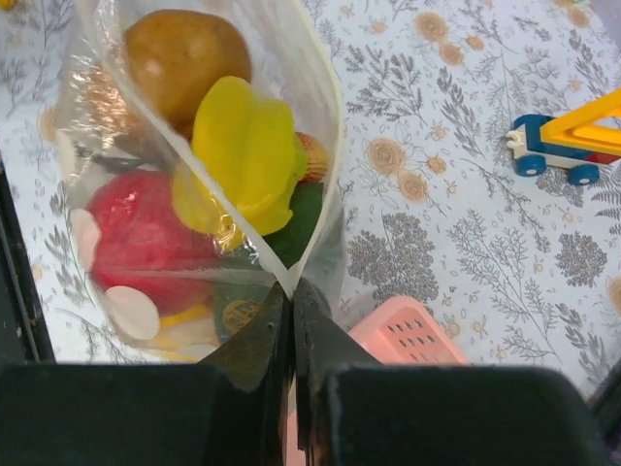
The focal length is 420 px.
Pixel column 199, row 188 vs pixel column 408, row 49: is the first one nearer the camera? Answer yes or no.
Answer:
Yes
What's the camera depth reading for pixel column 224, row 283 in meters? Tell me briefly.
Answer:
About 0.162 metres.
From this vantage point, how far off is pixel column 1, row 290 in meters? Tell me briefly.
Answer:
Around 0.318 metres.
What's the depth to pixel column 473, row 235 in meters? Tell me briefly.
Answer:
It's 0.423 metres away.
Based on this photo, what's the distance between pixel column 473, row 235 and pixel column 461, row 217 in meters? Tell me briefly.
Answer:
About 0.021 metres, straight-line.
